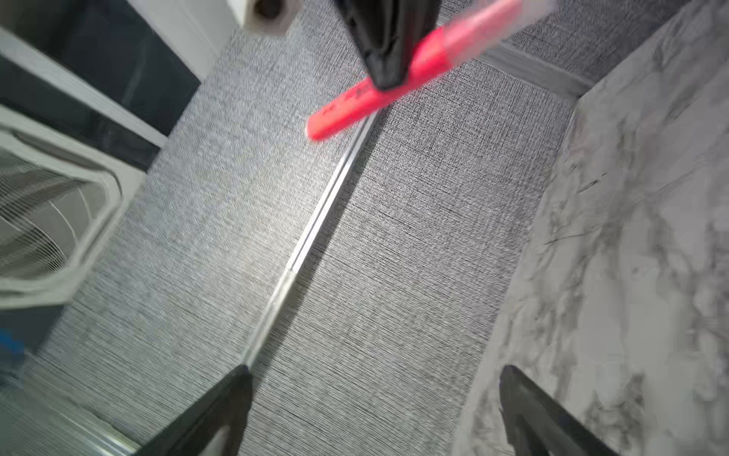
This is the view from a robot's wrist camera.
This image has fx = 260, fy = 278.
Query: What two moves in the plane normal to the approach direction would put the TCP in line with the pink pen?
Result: right: 3.4 cm / up: 10.6 cm
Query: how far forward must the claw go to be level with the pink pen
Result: approx. 6.3 cm
